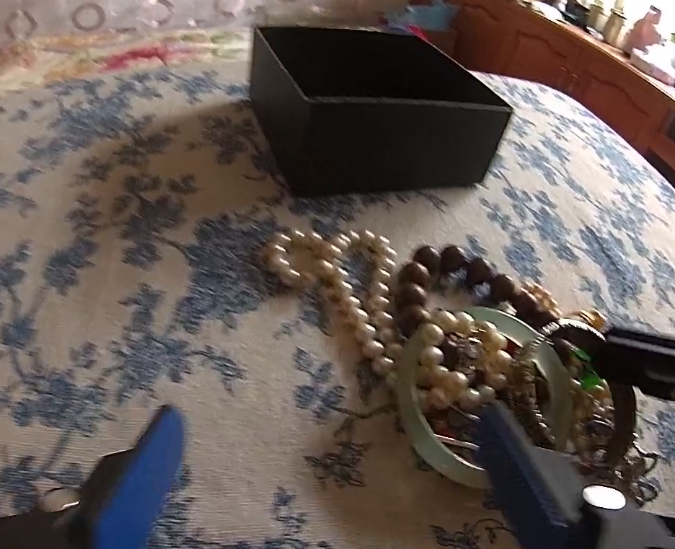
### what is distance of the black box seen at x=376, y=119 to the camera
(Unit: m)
About 0.207 meters

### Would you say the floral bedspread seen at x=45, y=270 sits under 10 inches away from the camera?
Yes

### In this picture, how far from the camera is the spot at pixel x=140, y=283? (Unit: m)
About 0.176 meters

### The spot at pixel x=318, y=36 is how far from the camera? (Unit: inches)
About 11.1 inches

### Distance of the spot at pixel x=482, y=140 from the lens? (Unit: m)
About 0.241 meters

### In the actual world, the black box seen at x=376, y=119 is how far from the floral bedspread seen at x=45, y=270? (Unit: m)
About 0.173 meters

